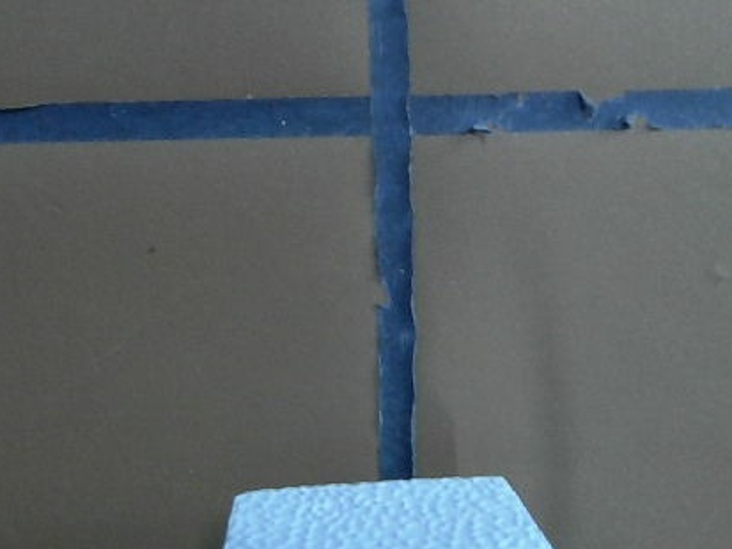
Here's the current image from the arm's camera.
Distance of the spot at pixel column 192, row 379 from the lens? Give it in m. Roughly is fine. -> approximately 0.20 m
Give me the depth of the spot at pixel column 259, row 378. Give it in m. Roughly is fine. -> approximately 0.20 m
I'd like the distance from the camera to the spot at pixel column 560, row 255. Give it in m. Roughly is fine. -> approximately 0.21 m
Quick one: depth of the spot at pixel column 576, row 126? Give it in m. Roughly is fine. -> approximately 0.21 m
